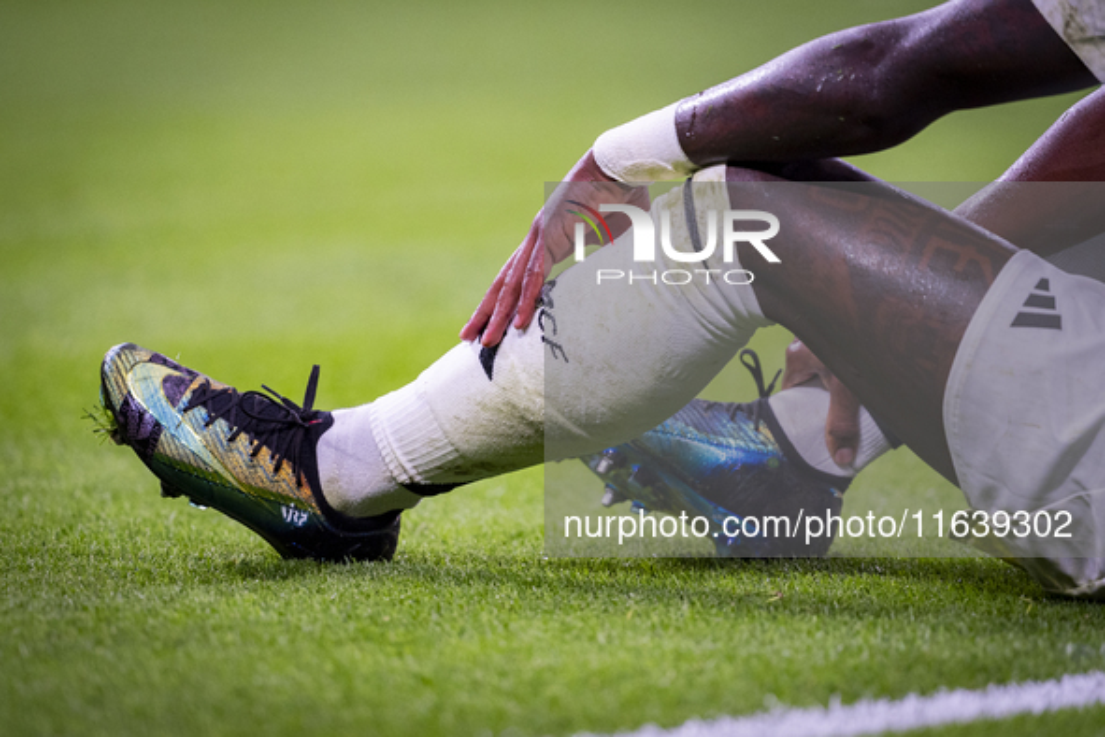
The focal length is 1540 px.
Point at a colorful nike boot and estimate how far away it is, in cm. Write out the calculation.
Position in the image: (236, 455)
Opposite edges: (105, 365), (389, 556)
Apparent size = sqrt((389 - 105)^2 + (556 - 365)^2) = 342 px
Actual size: about 29.1 cm
Distance from the camera = focal length * actual size / apparent size = 1540 * 29.1 / 342 = 131.0 cm
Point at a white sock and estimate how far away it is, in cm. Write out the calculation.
Position in the image: (550, 376)
Opposite edges: (326, 496), (737, 268)
Apparent size = sqrt((737 - 326)^2 + (496 - 268)^2) = 470 px
Actual size: about 37.2 cm
Distance from the camera = focal length * actual size / apparent size = 1540 * 37.2 / 470 = 121.9 cm
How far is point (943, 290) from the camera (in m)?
1.13
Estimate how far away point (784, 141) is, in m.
1.17
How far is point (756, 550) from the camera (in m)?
1.39
